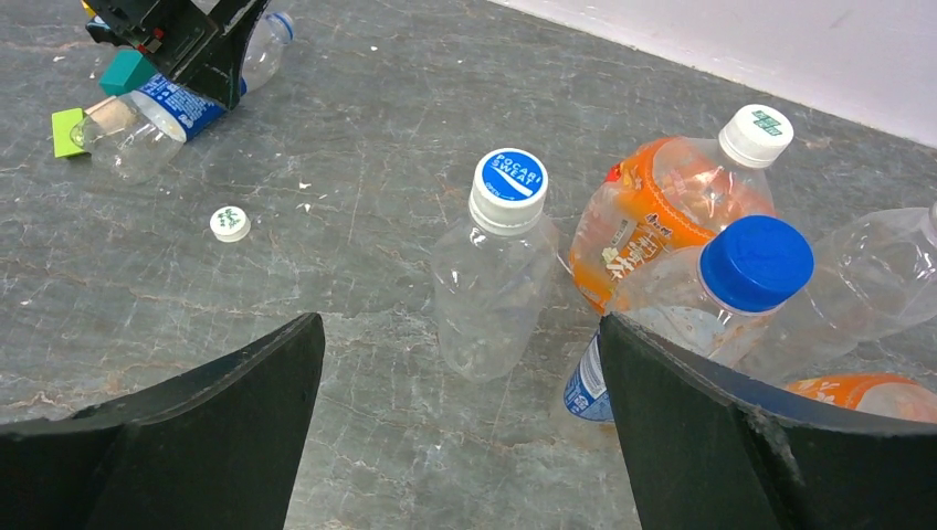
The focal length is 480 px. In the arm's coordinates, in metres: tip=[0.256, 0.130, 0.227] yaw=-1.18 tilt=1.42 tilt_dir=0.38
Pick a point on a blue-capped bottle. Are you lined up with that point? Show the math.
Blue-capped bottle: at (757, 260)
Spot straight below the gripper: (442, 445)
Offset right in the picture ≈ 0.095 m
Offset up in the picture ≈ 0.019 m
Picture right, in the arm's axes = (cos(yaw), sin(yaw)) = (cos(-1.18), sin(-1.18)) = (0.381, -0.925)
Picture up, in the arm's axes = (-sin(yaw), cos(yaw)) = (0.925, 0.381)
Move = offset right × picture right + offset up × picture up = 0.095 × (0.381, -0.925) + 0.019 × (0.925, 0.381) = (0.054, -0.081) m
Goal = tip + move = (0.256, 0.130) + (0.054, -0.081) = (0.310, 0.049) m
Distance to move = √(0.054² + (-0.081)²) = 0.097 m
Lined up (within 0.02 m)? 0.097 ≥ 0.02, so no
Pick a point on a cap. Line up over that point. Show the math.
Cap: at (231, 225)
Spot straight below the gripper: (442, 445)
Offset right in the picture ≈ -0.181 m
Offset up in the picture ≈ 0.169 m
Picture right, in the arm's axes = (cos(yaw), sin(yaw)) = (cos(-1.18), sin(-1.18)) = (0.381, -0.925)
Picture up, in the arm's axes = (-sin(yaw), cos(yaw)) = (0.925, 0.381)
Move = offset right × picture right + offset up × picture up = -0.181 × (0.381, -0.925) + 0.169 × (0.925, 0.381) = (0.087, 0.232) m
Goal = tip + move = (0.256, 0.130) + (0.087, 0.232) = (0.343, 0.362) m
Distance to move = √(0.087² + 0.232²) = 0.248 m
Lined up before the move (within 0.02 m)? 0.248 ≥ 0.02, so no
